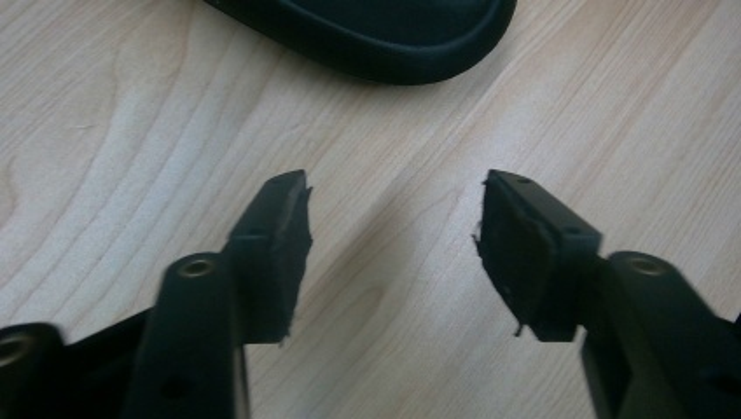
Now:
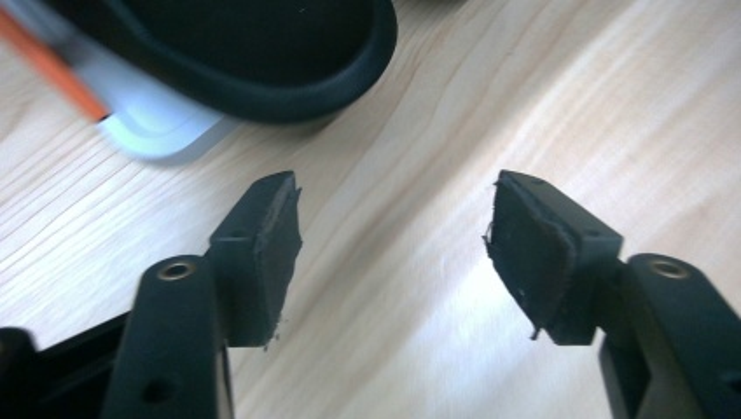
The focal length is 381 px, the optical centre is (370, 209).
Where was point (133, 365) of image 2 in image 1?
on the gripper
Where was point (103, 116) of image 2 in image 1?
out of view
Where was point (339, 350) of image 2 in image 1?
[301, 117]
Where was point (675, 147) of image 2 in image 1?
out of view
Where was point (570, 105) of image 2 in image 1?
out of view
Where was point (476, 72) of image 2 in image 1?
out of view
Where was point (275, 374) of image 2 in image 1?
[240, 147]
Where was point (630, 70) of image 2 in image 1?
out of view
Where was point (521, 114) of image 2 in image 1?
out of view
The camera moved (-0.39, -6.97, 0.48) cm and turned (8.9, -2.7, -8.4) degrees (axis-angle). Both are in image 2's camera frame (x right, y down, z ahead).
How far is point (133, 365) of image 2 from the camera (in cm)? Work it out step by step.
In image 1: it moves with the camera, so can't triangulate
Depth by eye ≈ 5.2 cm
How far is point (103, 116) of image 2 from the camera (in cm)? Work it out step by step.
In image 1: out of view, so can't triangulate
Depth by eye ≈ 14.7 cm
